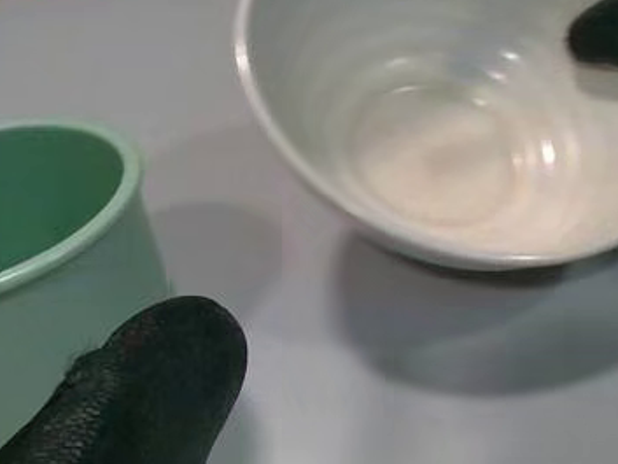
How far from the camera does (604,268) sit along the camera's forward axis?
0.271 metres

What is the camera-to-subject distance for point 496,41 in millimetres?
308

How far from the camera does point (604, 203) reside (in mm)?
257

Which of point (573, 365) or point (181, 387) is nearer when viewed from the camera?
point (181, 387)

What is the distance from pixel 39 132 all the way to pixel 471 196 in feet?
0.518

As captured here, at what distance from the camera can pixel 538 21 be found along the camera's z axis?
30.1 centimetres

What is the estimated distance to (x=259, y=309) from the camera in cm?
27.7

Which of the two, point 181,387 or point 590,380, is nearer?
point 181,387

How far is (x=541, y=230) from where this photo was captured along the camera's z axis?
266 mm

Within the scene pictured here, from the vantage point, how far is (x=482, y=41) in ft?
1.015

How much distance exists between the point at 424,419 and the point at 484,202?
97 mm

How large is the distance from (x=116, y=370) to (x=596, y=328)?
21.3cm

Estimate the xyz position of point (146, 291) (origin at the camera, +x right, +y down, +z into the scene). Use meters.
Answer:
(-0.049, 0.018, 0.224)

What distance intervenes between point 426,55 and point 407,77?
13 mm

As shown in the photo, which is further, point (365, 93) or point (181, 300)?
point (365, 93)

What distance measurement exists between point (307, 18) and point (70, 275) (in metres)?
0.140

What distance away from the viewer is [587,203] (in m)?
0.265

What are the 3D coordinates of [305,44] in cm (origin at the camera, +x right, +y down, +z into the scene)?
(-0.1, -7.1, 28.0)

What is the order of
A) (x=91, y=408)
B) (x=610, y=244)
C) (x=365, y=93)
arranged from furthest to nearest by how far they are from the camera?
(x=365, y=93), (x=610, y=244), (x=91, y=408)

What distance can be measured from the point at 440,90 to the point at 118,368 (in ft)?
0.852

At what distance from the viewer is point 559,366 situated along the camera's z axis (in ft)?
0.781

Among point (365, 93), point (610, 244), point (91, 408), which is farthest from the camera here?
point (365, 93)

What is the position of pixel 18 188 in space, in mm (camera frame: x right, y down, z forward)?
(-96, -14, 254)
